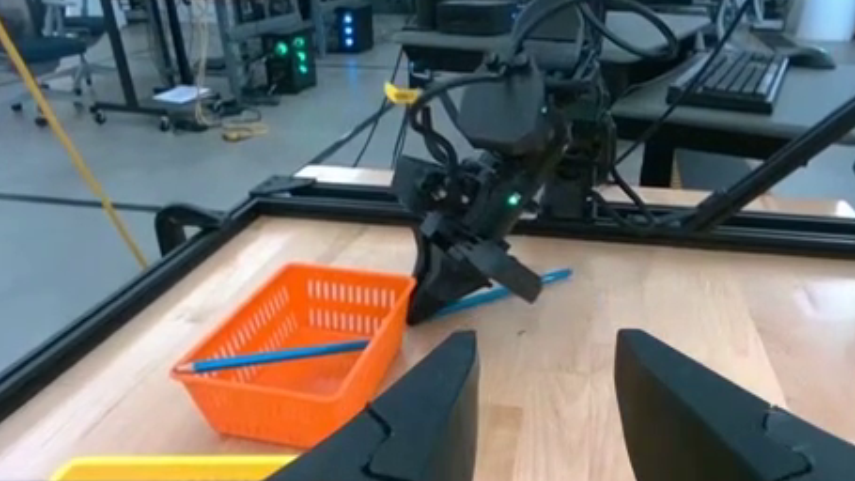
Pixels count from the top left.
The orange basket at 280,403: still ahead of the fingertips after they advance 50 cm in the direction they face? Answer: nope
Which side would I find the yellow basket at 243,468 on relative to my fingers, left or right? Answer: left
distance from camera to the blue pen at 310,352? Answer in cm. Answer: 43.7
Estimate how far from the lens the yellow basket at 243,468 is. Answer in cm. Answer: 31.0
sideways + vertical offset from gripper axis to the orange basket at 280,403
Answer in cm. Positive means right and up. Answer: -14.1, -15.2
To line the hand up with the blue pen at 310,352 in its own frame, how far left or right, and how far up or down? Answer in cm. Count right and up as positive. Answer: -14.5, -15.9
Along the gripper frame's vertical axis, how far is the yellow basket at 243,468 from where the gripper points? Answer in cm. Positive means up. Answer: -15.3
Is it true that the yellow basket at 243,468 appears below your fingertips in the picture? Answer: yep
